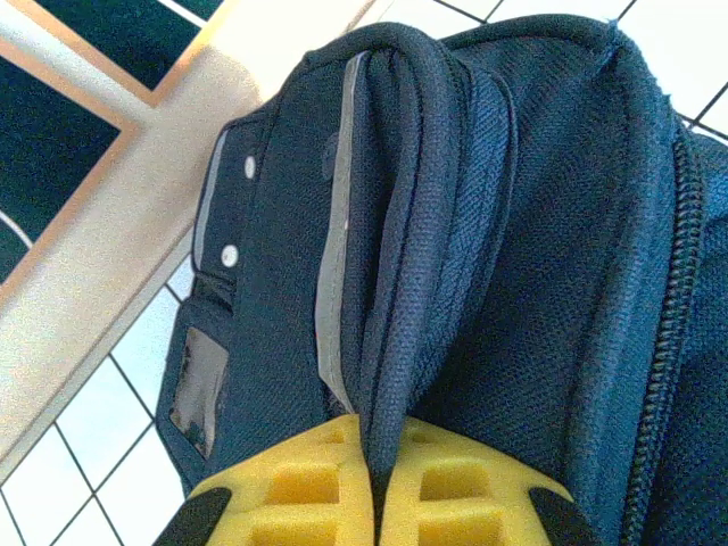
The spot at (x=626, y=398) and the spot at (x=722, y=121): which of them is farther from the lens?
the spot at (x=722, y=121)

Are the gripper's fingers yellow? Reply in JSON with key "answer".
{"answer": "yes"}

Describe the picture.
A yellow gripper is pinching part of a dark blue fabric bag with zips, which lies on a white surface with a grid of dark lines.

Say the depth of the backpack at pixel (x=523, y=228). I need it in centimetres.
9.0 centimeters

Between the spot at (x=507, y=208) and the spot at (x=87, y=378), how much farther out is the latter in centimetres?
40.1 centimeters

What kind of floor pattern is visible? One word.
Tiled

